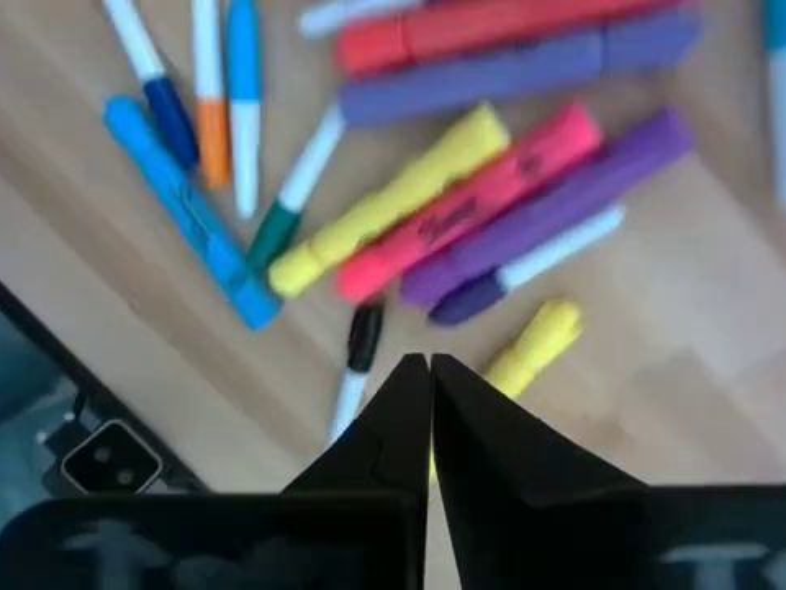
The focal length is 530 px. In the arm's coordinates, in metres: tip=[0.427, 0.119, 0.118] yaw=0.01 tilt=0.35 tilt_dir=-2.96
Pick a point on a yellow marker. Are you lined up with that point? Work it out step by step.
Yellow marker: at (534, 348)
Where the gripper would land: (511, 231)
Error right in the picture ≈ 0.015 m
Error up in the picture ≈ -0.048 m
Picture right, in the arm's axes = (cos(yaw), sin(yaw)) = (cos(0.01), sin(0.01)) = (1.000, 0.010)
Picture up, in the arm's axes = (-sin(yaw), cos(yaw)) = (-0.010, 1.000)
Move = error right · picture right + error up · picture up = 0.015 · (1.000, 0.010) + (-0.048) · (-0.010, 1.000) = (0.015, -0.048) m
Goal = tip + move = (0.427, 0.119) + (0.015, -0.048) = (0.442, 0.071) m
Length of the move = √(0.015² + (-0.048)²) = 0.050 m
Lined up (within 0.02 m)? 0.050 ≥ 0.02, so no
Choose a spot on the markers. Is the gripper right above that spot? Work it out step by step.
Markers: at (492, 169)
Where the gripper would land: (511, 231)
Error right in the picture ≈ -0.009 m
Error up in the picture ≈ 0.022 m
Picture right, in the arm's axes = (cos(yaw), sin(yaw)) = (cos(0.01), sin(0.01)) = (1.000, 0.010)
Picture up, in the arm's axes = (-sin(yaw), cos(yaw)) = (-0.010, 1.000)
Move = error right · picture right + error up · picture up = -0.009 · (1.000, 0.010) + 0.022 · (-0.010, 1.000) = (-0.009, 0.022) m
Goal = tip + move = (0.427, 0.119) + (-0.009, 0.022) = (0.418, 0.141) m
Length of the move = √((-0.009)² + 0.022²) = 0.024 m
Lined up (within 0.02 m)? 0.024 ≥ 0.02, so no
